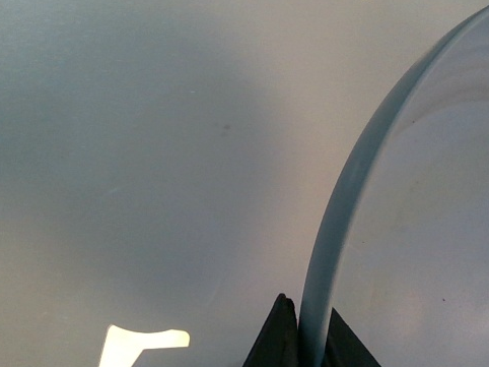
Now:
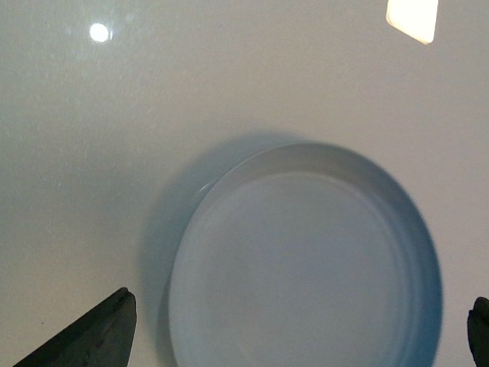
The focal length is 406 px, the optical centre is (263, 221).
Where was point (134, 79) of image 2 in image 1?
out of view
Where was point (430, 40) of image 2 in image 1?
out of view
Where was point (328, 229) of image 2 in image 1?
[138, 127]
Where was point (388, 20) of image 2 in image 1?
out of view
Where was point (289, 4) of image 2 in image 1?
out of view
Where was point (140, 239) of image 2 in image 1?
out of view
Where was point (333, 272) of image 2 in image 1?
[142, 172]
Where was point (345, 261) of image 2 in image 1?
[157, 162]
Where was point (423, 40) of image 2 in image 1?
out of view
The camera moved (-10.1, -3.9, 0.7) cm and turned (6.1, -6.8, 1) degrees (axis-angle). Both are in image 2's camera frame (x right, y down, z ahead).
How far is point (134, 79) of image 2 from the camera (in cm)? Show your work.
Same point in image 1: out of view, so can't triangulate
Depth: about 25.7 cm
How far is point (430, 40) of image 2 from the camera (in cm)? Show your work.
Same point in image 1: out of view, so can't triangulate
Depth: about 38.0 cm
